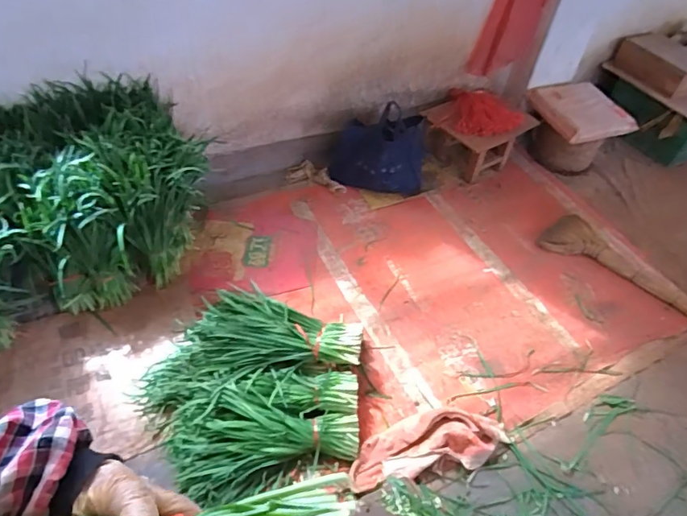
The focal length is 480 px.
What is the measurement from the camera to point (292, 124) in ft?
6.19

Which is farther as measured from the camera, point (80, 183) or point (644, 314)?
point (644, 314)

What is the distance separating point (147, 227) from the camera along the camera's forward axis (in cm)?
139.7

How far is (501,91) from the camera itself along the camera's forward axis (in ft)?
6.74

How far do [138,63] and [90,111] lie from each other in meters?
0.20

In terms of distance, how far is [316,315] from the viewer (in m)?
1.54

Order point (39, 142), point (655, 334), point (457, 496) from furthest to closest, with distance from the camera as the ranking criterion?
point (655, 334) → point (39, 142) → point (457, 496)

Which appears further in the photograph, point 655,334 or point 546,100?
point 546,100

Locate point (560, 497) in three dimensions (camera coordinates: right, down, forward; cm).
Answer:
(55.6, 61.3, 122.6)

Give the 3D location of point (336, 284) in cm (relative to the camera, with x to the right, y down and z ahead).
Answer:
(-2.3, 8.8, 161.3)

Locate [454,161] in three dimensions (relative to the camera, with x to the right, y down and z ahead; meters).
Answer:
(0.450, -0.391, 1.947)

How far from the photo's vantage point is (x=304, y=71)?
1717 millimetres

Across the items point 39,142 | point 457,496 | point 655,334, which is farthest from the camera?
point 655,334

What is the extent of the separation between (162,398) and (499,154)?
164.0cm

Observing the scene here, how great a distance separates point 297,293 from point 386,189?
1.958 ft

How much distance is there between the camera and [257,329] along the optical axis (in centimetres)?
132.0

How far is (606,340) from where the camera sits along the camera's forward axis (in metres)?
1.56

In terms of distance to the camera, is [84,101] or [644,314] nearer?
[84,101]

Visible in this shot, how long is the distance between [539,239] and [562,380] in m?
0.58

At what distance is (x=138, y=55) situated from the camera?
143.2 centimetres

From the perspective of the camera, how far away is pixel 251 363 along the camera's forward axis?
1.25m

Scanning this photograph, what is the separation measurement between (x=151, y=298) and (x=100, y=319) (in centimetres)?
14.8

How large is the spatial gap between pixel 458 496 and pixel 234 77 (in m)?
1.43
